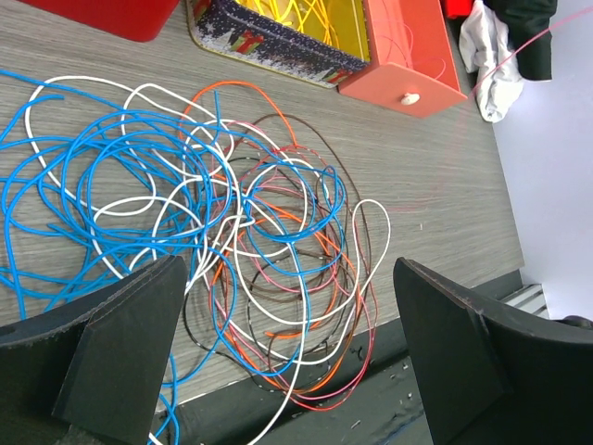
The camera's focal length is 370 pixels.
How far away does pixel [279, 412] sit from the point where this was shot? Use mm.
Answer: 256 millimetres
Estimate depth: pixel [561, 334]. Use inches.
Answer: 2.7 inches
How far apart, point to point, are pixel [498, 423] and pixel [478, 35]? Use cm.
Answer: 72.3 centimetres
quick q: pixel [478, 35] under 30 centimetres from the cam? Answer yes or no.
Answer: No
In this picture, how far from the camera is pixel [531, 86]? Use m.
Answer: 0.708 metres
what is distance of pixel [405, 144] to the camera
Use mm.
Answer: 474 millimetres
